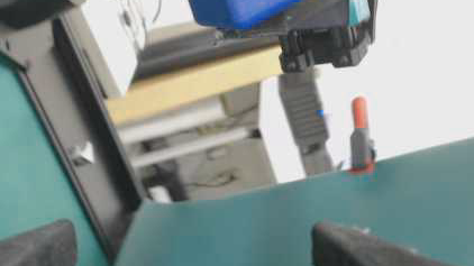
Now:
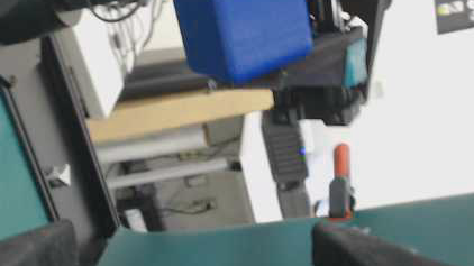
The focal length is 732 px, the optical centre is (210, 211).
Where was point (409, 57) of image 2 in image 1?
[421, 8]
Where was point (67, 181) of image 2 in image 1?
[91, 158]
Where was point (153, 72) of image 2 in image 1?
[166, 48]
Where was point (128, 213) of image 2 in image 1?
[153, 191]
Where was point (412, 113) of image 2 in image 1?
[429, 65]
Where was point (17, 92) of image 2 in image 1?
[34, 76]
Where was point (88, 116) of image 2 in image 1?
[105, 96]
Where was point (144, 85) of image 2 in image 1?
[158, 62]
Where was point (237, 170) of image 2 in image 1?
[257, 137]
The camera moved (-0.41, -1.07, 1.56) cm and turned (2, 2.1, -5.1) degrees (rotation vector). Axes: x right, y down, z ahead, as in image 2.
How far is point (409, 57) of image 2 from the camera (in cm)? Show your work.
In image 1: (421, 8)
Lens distortion: small
With the camera's turn undone = (421, 8) rotated by (-2, -2.1, 5.1) degrees = (406, 55)
Parallax in x = 406 - 409 = -3 px, too small to triangulate
Estimated depth ≈ 227.9 cm
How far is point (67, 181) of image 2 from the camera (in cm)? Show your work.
In image 1: (91, 158)
Lens distortion: small
With the camera's turn undone = (91, 158) rotated by (-2, -2.1, 5.1) degrees = (68, 172)
Parallax in y = 172 - 181 = -9 px, too small to triangulate
Estimated depth ≈ 81.7 cm
